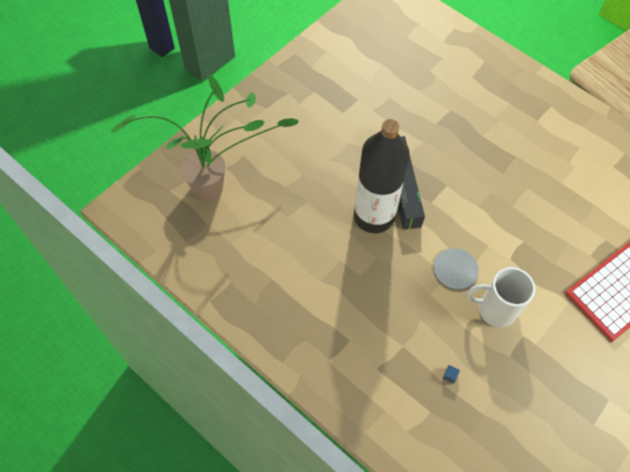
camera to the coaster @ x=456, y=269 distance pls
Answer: 1.36 m.
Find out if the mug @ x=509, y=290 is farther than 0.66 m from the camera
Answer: Yes.
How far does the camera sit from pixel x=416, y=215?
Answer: 1.36 m.
